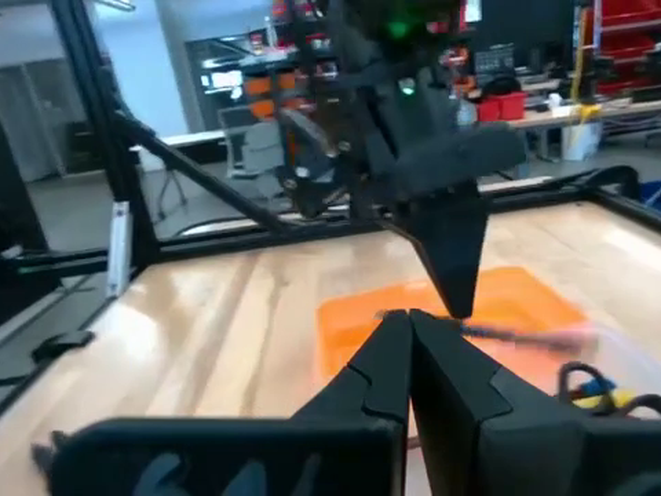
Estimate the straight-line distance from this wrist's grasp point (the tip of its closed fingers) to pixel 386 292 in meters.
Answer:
0.345

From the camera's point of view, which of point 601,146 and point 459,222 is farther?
point 601,146

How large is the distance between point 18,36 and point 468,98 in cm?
414.3

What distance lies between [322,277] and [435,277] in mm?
329

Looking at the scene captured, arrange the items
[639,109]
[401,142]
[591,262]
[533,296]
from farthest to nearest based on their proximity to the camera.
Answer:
1. [639,109]
2. [591,262]
3. [533,296]
4. [401,142]

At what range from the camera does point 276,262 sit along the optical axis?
2.143 ft

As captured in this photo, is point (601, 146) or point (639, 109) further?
point (601, 146)

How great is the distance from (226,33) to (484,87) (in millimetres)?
2752

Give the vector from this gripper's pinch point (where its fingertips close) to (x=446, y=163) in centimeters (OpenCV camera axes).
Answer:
(3.1, -5.5, 7.7)

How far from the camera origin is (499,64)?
3.448m

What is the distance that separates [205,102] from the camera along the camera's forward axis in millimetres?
4233

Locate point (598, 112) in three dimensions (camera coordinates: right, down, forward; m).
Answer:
(1.269, -0.644, 2.007)

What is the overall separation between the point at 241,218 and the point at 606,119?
201.0cm

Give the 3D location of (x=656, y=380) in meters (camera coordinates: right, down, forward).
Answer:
(0.239, 0.097, 0.306)

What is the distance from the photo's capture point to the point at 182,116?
4.312 metres

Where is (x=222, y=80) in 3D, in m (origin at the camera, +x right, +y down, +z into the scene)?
(-0.988, -1.545, 4.176)

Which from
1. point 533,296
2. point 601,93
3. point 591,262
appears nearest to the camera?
point 533,296

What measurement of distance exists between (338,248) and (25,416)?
40.9 centimetres

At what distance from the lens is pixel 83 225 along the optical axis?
3.609 meters

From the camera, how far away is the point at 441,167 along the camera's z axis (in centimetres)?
18.5

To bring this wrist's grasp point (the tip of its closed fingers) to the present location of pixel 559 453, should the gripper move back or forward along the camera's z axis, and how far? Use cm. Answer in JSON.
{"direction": "back", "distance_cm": 7.1}

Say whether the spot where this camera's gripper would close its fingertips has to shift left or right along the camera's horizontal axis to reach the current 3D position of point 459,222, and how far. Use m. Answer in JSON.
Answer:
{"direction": "right", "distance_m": 0.056}

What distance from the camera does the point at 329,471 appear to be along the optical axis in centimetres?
3.5

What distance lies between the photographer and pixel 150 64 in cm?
421.8

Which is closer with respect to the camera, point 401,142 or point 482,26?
point 401,142

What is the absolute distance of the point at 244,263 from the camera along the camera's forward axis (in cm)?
66.8

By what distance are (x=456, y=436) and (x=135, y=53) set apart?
4.861m
